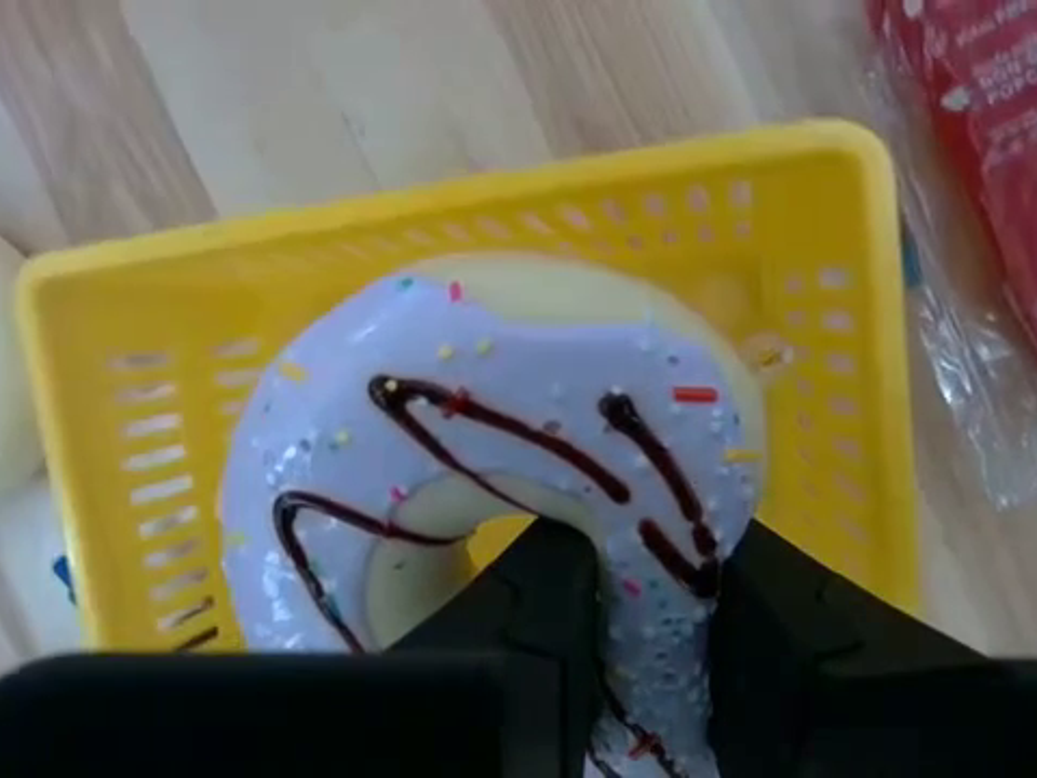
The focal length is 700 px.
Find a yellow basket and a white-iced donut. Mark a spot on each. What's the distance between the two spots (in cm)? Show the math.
Yellow basket: at (748, 217), depth ≈ 11.9 cm
White-iced donut: at (513, 381), depth ≈ 7.5 cm
Difference across the image ≈ 4.6 cm
Depth difference = 11.9 - 7.5 = 4.4 cm
Straight-line distance = √(difference across the image² + depth difference²) = √(4.6² + 4.4²) = 6.4 cm
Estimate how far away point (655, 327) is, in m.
0.076
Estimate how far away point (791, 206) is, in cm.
11.1
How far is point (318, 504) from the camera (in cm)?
8.2
